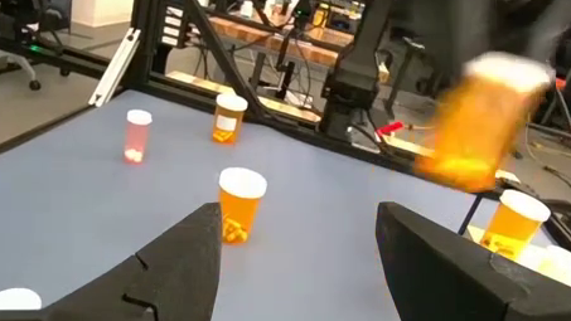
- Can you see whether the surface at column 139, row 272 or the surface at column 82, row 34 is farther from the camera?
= surface at column 82, row 34
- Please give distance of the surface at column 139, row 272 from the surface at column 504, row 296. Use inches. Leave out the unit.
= 2.3
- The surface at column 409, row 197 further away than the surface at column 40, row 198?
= Yes
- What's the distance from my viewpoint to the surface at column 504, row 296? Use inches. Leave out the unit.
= 2.5
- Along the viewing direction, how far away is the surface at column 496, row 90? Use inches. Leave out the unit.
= 8.2
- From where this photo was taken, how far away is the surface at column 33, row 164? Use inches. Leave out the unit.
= 16.9
